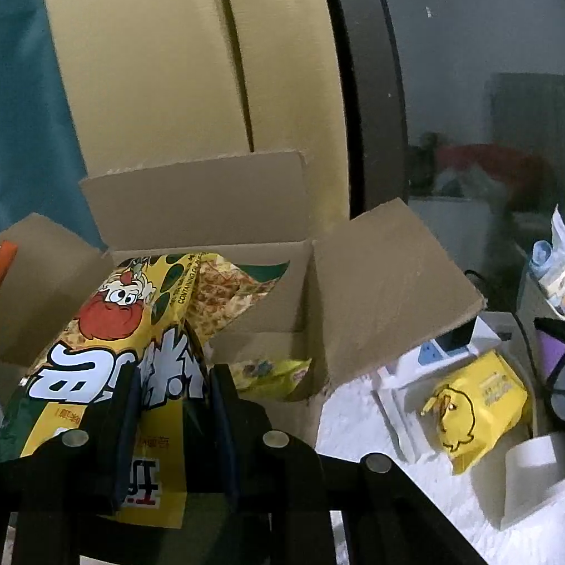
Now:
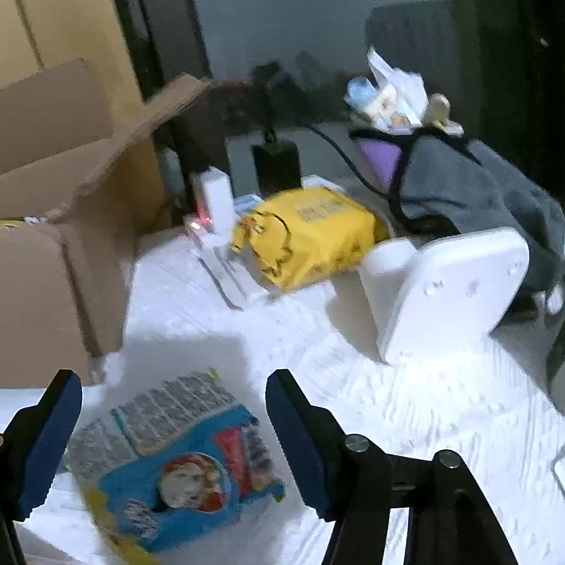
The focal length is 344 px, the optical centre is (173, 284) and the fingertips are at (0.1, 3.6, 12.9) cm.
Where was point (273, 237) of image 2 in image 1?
[461, 419]
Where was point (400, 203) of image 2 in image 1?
[551, 394]
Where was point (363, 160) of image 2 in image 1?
[537, 344]
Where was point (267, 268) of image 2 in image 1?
[448, 444]
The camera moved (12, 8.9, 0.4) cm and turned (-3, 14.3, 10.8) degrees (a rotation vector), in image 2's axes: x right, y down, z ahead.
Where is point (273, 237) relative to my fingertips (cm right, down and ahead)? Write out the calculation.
In image 1: (461, 419)
Lens distortion: too large to triangulate
Depth by eye ≈ 23.7 cm
Right of the camera ≈ 7.2 cm
Down from the camera ≈ -3.3 cm
From the fingertips = (right, down, depth) − fingertips = (7.2, -3.3, 23.7) − (0.1, 3.6, 12.9) = (7.1, -6.9, 10.8) cm
Between the fingers? no
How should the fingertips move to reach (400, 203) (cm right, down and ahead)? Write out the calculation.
In image 1: (551, 394)
Lens distortion: too large to triangulate
Depth by eye ≈ 22.0 cm
Right of the camera ≈ 17.7 cm
Down from the camera ≈ -6.3 cm
From the fingertips = (right, down, depth) − fingertips = (17.7, -6.3, 22.0) − (0.1, 3.6, 12.9) = (17.6, -9.9, 9.1) cm
Between the fingers? no
